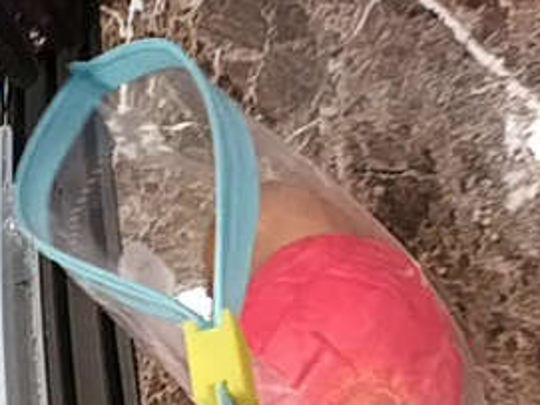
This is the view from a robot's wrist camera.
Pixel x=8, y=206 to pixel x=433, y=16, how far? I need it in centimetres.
Close to 27.6 centimetres.

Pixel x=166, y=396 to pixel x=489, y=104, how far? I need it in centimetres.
Close to 19.7 centimetres.

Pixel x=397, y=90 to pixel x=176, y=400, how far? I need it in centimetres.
Close to 17.6 centimetres.

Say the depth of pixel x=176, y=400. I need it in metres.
Depth: 0.308 metres.

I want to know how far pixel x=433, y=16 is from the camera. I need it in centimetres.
Pixel x=433, y=16 sits about 31.9 centimetres away.

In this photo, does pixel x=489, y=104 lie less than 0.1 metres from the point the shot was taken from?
No.

